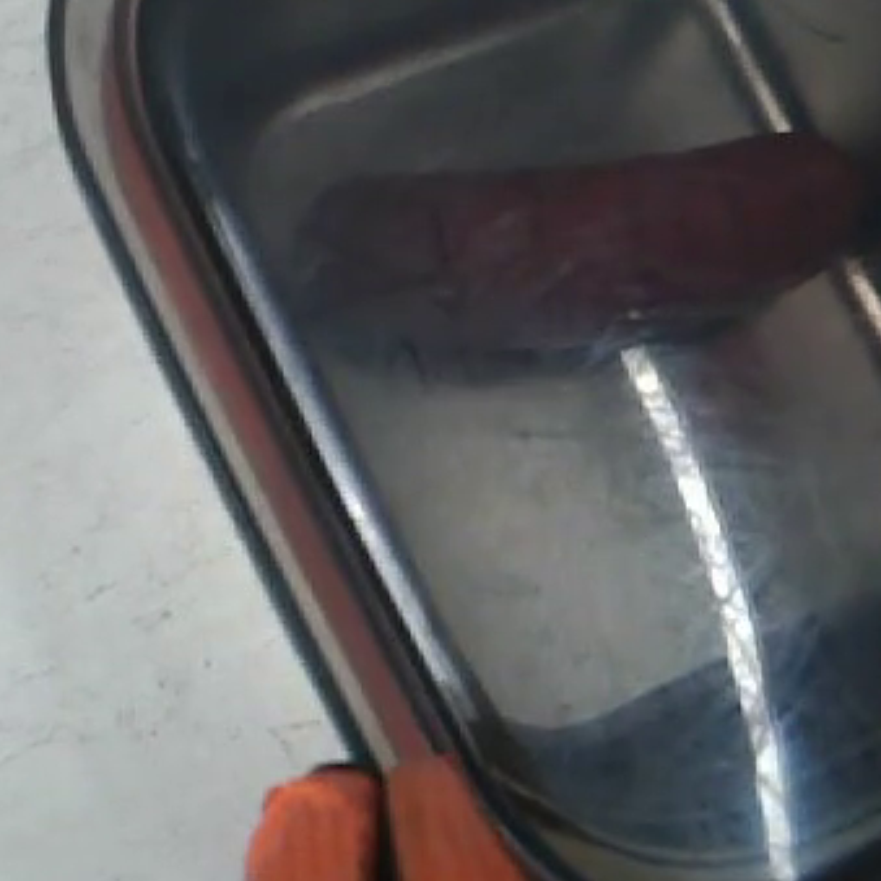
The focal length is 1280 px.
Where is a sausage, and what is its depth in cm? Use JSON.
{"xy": [534, 255], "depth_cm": 19.9}
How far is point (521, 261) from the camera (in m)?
0.199
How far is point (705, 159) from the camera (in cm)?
20.6
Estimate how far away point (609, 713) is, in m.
0.208
